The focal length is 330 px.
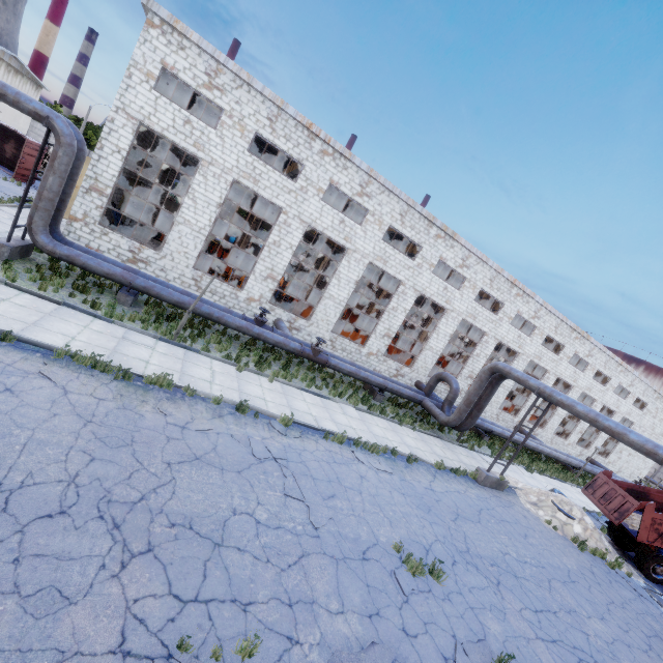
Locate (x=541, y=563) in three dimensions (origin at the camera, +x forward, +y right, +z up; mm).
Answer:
(11227, 7104, -7841)

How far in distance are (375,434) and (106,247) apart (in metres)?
15.6

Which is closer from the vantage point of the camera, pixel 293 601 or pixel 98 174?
pixel 293 601

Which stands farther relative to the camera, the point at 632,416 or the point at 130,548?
the point at 632,416

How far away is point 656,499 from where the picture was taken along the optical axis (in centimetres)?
1692

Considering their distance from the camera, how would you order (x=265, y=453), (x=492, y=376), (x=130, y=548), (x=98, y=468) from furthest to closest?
(x=492, y=376), (x=265, y=453), (x=98, y=468), (x=130, y=548)

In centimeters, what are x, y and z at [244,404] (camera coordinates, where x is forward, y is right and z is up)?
(1070, -279, -236)

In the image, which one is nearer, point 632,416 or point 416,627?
point 416,627

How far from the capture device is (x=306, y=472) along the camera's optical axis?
913cm

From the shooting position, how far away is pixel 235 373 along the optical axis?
12.8m

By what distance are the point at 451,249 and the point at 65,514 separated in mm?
22769

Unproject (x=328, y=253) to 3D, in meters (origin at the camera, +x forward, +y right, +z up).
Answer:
(37.66, -0.29, 8.88)

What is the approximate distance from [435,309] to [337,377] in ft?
96.9

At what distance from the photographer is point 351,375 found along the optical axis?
17859 mm

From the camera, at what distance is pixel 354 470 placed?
10570mm

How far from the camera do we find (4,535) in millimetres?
4398

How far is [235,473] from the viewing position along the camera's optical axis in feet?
25.2

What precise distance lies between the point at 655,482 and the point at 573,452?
31.8m

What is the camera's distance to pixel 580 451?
118 ft

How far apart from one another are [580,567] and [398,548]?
9705mm

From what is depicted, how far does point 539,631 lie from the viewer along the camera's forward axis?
8.01 meters

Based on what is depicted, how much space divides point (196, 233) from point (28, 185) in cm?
677

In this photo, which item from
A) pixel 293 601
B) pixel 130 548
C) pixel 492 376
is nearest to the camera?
pixel 130 548
